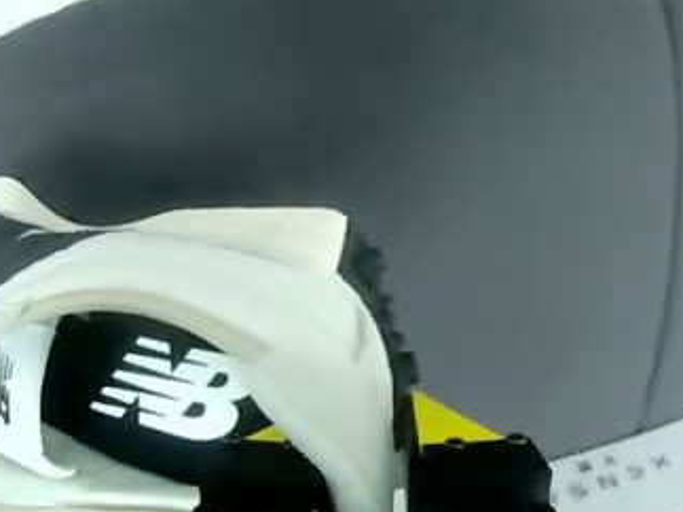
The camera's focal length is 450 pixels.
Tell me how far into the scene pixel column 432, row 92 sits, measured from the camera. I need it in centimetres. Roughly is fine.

Approximately 25 centimetres.

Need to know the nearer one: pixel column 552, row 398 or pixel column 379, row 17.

Going with pixel column 379, row 17.

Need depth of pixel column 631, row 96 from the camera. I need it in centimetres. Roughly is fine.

That's 24 centimetres.

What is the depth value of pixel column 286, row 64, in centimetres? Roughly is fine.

Estimated at 25 centimetres.

